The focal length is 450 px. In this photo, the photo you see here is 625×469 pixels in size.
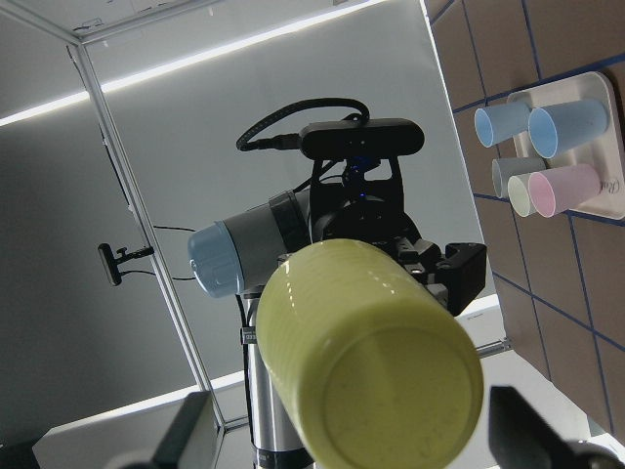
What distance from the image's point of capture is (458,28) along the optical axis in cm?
104.8

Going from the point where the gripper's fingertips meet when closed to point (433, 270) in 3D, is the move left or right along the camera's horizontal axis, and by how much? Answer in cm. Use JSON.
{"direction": "right", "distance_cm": 5.4}

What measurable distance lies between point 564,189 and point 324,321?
675mm

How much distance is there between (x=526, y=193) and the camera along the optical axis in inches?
30.66

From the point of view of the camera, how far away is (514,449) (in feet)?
0.414

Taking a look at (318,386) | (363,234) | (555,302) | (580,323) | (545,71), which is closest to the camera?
(318,386)

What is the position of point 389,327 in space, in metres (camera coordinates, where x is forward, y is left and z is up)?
(0.147, -0.024, -0.030)

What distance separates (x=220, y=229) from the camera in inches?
17.20

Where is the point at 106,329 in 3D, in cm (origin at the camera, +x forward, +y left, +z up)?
(205.1, 93.8, -43.0)

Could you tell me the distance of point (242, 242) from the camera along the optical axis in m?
0.425

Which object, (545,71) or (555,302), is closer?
(545,71)

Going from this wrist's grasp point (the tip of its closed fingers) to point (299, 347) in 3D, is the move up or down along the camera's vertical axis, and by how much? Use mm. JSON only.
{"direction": "up", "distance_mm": 19}

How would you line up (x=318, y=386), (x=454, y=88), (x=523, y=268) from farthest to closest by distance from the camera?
(x=454, y=88) > (x=523, y=268) > (x=318, y=386)

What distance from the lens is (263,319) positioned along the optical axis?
0.208 meters

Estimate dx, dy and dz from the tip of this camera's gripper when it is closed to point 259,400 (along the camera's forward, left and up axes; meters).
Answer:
(0.379, 0.077, -0.139)

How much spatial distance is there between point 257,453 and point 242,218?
298 millimetres

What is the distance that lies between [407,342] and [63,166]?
6.642 feet

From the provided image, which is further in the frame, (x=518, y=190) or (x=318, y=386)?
(x=518, y=190)

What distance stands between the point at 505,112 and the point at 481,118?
0.153ft

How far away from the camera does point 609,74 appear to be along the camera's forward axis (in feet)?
2.025

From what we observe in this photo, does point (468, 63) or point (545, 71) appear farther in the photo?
point (468, 63)

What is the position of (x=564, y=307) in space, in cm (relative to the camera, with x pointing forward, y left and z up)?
(95.2, -52.6, -15.3)

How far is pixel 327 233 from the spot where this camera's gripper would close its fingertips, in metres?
0.155

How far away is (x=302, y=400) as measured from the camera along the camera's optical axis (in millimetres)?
147

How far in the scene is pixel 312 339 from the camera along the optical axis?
0.493 ft

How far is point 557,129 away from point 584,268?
12.84 inches

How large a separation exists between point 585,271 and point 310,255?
2.619ft
